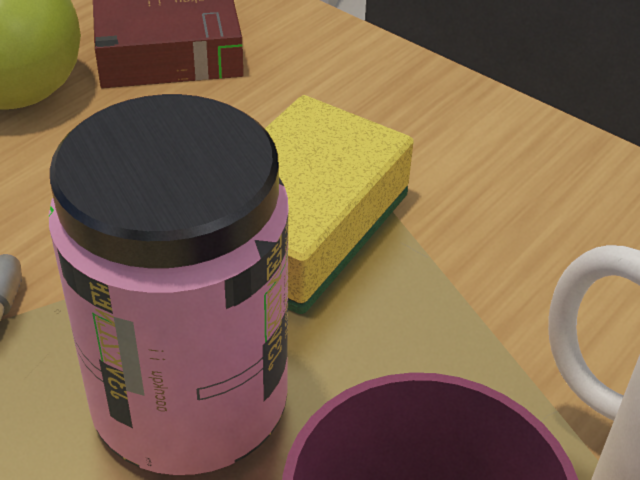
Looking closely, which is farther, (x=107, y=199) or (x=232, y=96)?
(x=232, y=96)

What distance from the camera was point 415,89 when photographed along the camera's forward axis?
546 mm

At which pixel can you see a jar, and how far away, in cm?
(175, 278), 29.4 cm

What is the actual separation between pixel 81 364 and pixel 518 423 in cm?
15.0

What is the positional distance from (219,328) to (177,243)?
0.038 meters

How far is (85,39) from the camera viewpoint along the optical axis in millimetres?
572

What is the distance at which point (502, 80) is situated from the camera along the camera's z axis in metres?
0.918

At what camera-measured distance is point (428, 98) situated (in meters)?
0.540

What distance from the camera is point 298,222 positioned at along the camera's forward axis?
415 mm

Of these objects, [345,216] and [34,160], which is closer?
[345,216]

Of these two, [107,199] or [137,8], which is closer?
[107,199]

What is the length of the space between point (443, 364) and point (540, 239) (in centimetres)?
9.1

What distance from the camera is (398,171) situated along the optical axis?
45.7cm

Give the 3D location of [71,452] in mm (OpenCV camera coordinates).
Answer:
(-92, 79, 373)

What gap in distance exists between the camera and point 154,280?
11.56 inches

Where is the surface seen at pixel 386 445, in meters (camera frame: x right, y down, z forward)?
(0.022, 0.067, 0.326)

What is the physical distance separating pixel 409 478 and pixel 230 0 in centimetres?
31.4

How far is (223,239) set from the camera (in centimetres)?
29.1
